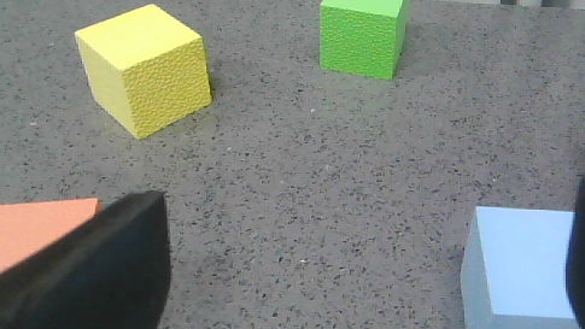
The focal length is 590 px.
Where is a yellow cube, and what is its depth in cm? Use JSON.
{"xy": [144, 66], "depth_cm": 38.7}
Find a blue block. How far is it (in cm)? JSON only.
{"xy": [524, 304], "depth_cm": 25.9}
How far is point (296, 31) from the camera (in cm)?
53.0
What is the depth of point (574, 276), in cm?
9.8
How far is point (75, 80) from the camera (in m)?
0.462
